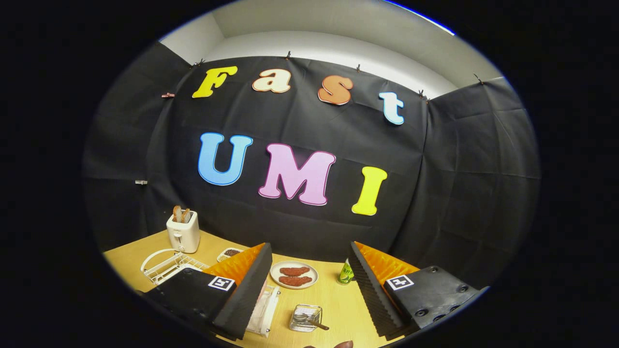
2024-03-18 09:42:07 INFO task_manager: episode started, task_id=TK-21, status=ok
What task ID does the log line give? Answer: The task ID is TK-21.
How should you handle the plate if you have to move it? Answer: Grip it gently by the rim and keep it level so nothing slides off.
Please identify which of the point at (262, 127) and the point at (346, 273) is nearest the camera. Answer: The point at (346, 273).
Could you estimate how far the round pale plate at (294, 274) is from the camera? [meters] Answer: I'd estimate 0.528 m.
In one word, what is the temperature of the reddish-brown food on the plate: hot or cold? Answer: Unknown
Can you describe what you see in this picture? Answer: Through a round wide-angle view, I see my two gripper jaws over a light wooden table with a plate and other items, in front of a black cloth with colourful letters reading 'Fast UMI'.
